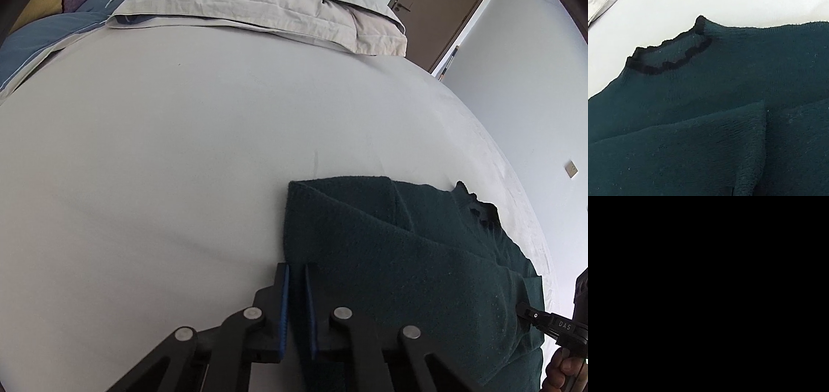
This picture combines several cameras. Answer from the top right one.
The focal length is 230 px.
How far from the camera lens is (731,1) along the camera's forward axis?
0.228 metres

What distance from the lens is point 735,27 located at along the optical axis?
187mm

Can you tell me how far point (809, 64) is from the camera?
0.135m

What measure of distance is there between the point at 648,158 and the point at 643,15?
0.263 m

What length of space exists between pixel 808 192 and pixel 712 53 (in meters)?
0.130

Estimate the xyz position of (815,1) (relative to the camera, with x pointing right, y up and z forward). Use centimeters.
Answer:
(8.7, 8.6, 16.7)

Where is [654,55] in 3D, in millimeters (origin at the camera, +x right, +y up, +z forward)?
(-56, 44, 228)

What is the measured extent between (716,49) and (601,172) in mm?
148

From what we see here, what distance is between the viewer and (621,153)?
0.583ft

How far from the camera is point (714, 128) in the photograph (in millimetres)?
143

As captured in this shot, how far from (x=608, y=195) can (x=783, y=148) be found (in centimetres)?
14.5

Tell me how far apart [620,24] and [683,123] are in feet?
1.049

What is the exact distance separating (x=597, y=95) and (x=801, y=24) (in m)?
0.236

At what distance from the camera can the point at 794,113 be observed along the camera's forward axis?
12.6 centimetres

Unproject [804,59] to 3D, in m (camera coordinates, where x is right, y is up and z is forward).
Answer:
(0.062, 0.027, 0.138)

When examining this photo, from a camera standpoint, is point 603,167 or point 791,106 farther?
point 603,167

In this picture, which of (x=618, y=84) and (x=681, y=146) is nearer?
(x=681, y=146)

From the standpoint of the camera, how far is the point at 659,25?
11.17 inches

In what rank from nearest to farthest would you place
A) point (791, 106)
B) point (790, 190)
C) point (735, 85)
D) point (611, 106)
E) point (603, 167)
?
point (790, 190) < point (791, 106) < point (735, 85) < point (603, 167) < point (611, 106)

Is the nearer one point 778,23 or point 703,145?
point 703,145

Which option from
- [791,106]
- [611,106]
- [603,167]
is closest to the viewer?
[791,106]

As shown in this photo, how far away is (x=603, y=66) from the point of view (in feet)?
1.066

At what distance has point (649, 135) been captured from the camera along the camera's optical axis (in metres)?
0.169
